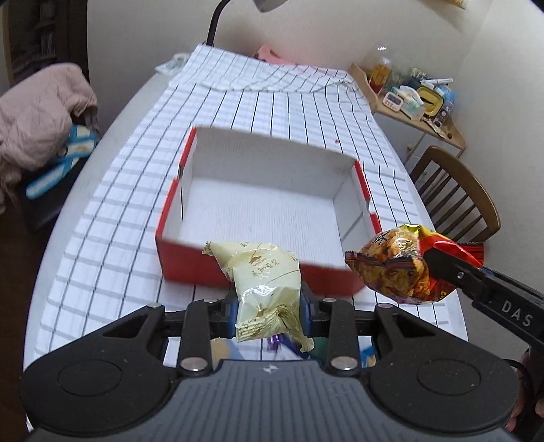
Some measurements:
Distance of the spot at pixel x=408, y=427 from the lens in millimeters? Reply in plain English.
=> Measured from the camera, the spot at pixel x=408, y=427 is 34 mm away.
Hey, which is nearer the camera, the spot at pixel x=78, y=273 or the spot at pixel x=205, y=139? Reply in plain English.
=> Between the spot at pixel x=205, y=139 and the spot at pixel x=78, y=273, the nearer to the camera turns out to be the spot at pixel x=78, y=273.
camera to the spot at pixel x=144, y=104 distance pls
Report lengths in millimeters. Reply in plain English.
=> The spot at pixel x=144, y=104 lies at roughly 557 mm from the camera.
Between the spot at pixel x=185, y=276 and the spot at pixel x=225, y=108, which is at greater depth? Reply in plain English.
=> Seen from the camera, of the spot at pixel x=185, y=276 and the spot at pixel x=225, y=108 the further one is the spot at pixel x=225, y=108.
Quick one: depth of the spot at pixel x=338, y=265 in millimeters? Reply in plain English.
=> The z-distance from the camera to the spot at pixel x=338, y=265 is 408 mm.
